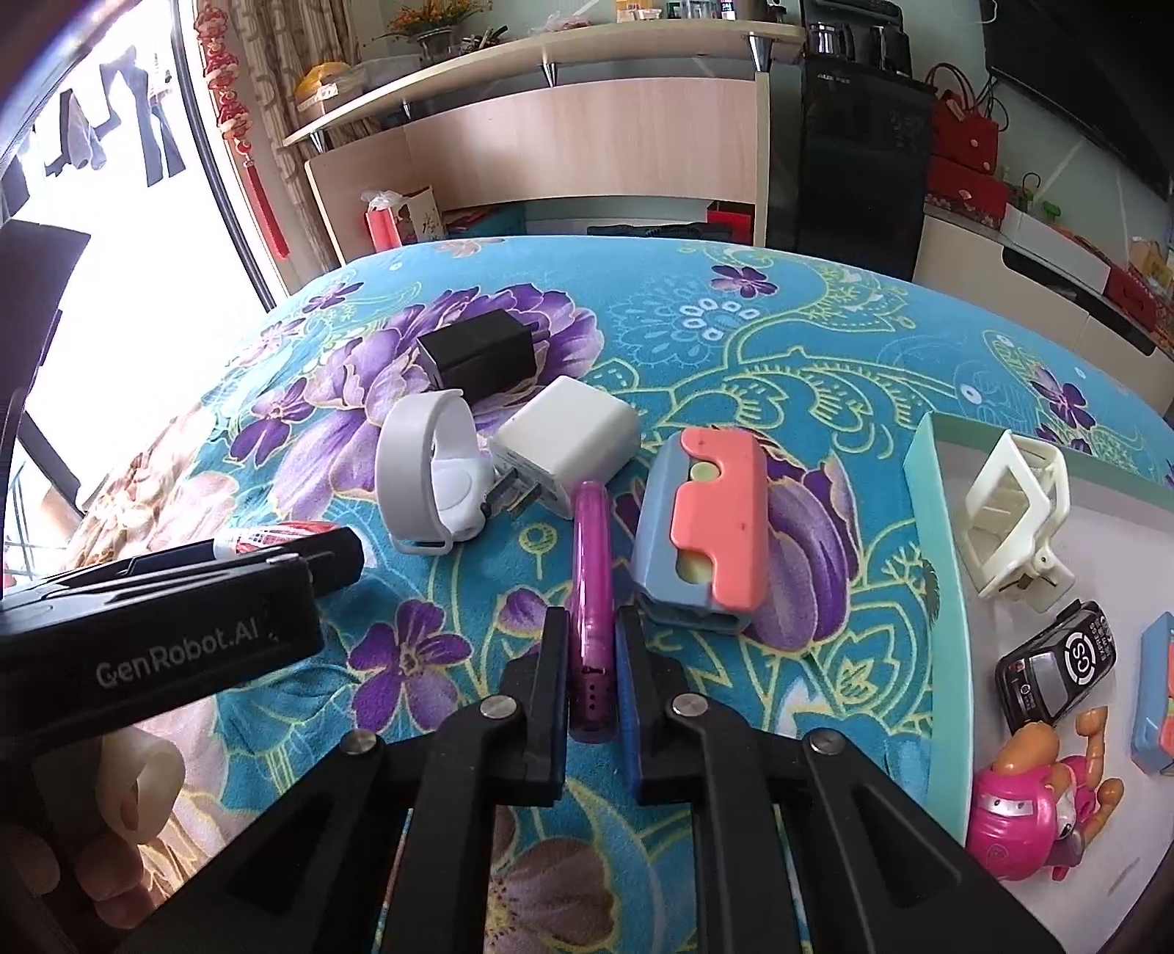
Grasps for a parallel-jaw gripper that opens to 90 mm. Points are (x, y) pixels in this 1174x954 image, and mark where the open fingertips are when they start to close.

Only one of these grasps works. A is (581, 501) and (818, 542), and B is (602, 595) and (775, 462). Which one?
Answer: B

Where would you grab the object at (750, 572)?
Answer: [[613, 511], [791, 548]]

